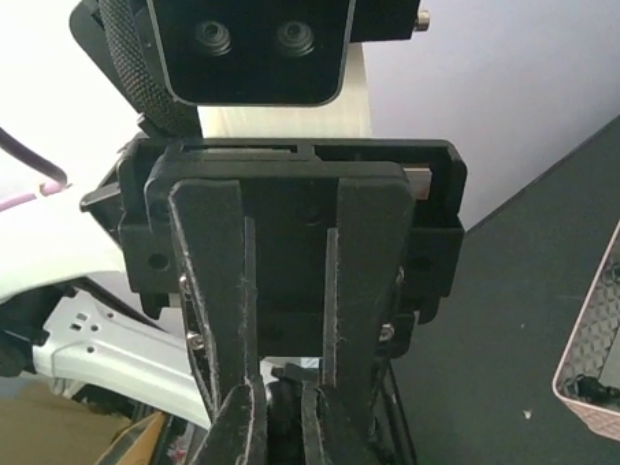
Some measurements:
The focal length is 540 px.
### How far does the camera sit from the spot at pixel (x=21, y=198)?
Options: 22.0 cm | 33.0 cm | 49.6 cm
33.0 cm

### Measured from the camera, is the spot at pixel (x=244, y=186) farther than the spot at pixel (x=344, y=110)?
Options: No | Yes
No

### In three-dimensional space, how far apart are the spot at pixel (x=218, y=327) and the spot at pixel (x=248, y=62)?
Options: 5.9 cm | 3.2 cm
5.9 cm

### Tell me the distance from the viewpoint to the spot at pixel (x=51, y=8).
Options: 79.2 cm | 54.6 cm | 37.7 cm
54.6 cm

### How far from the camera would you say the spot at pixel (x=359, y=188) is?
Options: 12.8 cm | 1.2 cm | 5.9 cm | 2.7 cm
12.8 cm

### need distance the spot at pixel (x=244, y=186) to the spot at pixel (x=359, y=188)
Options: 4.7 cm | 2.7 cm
2.7 cm

